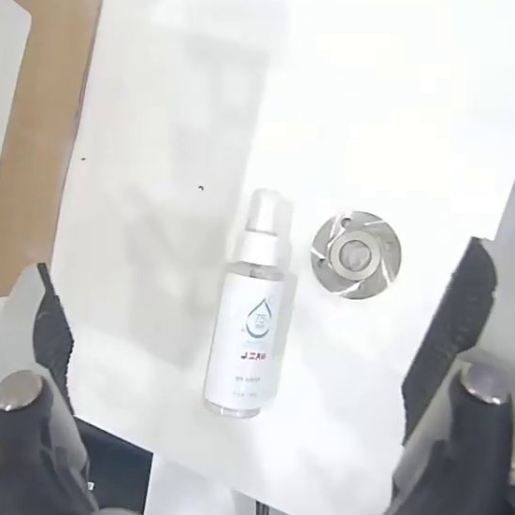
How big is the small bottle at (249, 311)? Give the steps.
Real span ≈ 14.3 cm
Opposite edges: (231, 416), (271, 191)
Span in pixels = √((271 - 231)² + (416 - 191)²) = 229 px
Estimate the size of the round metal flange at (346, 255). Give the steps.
Real span ≈ 5.7 cm
Opposite edges: (311, 255), (400, 255)
Span in pixels = 400 - 311 = 89 px
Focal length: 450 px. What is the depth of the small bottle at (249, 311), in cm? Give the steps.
Distance = focal length × real span / span in pixels = 450 × 14.3 / 229 = 28.1 cm
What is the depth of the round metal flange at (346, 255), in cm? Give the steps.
Distance = focal length × real span / span in pixels = 450 × 5.7 / 89 = 28.8 cm
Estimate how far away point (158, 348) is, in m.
0.329
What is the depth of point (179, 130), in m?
0.320
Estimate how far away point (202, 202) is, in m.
0.318
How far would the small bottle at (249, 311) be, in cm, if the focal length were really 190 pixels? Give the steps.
Distance = focal length × real span / span in pixels = 190 × 14.3 / 229 = 11.9 cm
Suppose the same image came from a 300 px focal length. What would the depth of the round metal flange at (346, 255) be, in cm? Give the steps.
Distance = focal length × real span / span in pixels = 300 × 5.7 / 89 = 19.2 cm
